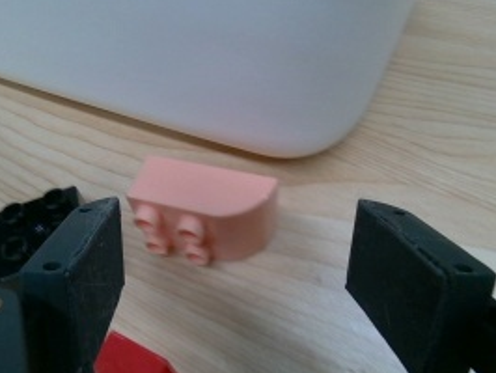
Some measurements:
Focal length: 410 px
real length of the salmon-pink curved plastic brick at (204,207) (centimeters) = 5
the salmon-pink curved plastic brick at (204,207) aperture needed (centimeters) = 4
camera-to-salmon-pink curved plastic brick at (204,207) distance (centimeters) = 13
